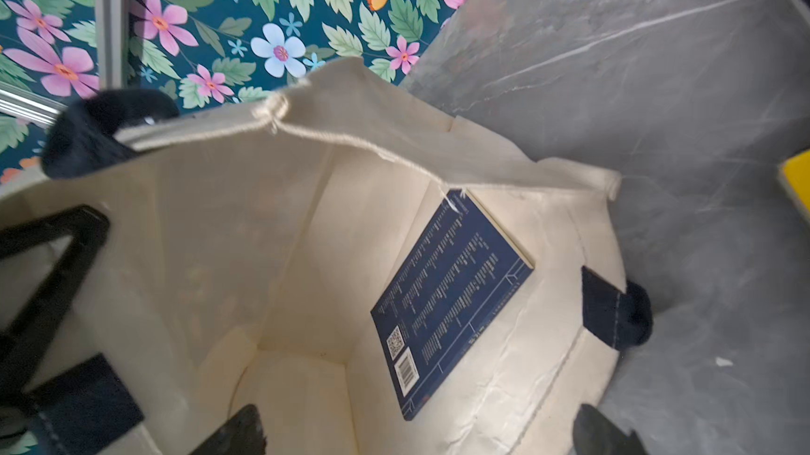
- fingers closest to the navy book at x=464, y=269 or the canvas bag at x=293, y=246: the navy book
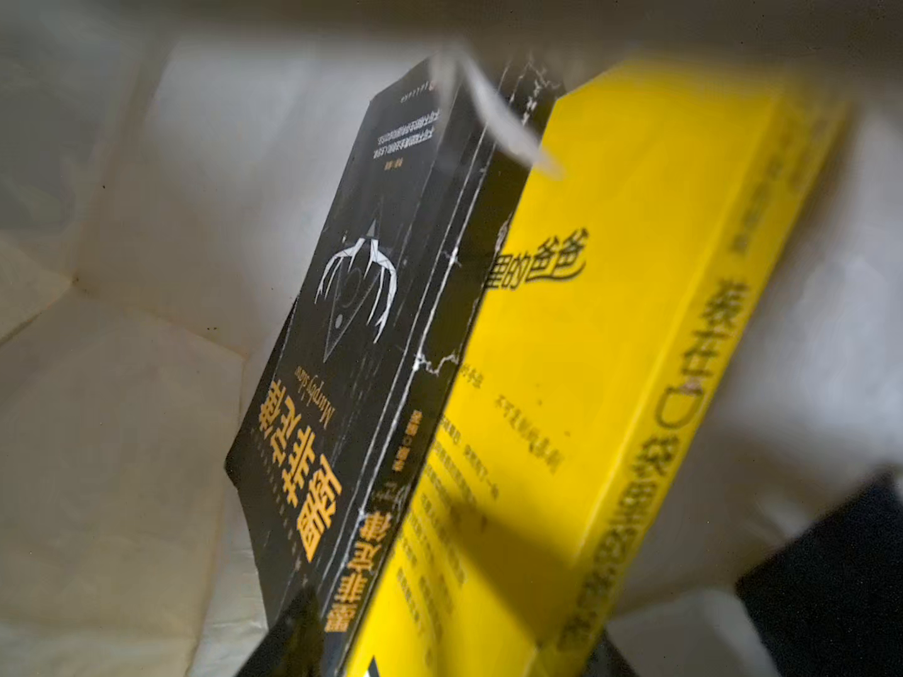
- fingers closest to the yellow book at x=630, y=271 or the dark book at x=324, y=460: the dark book
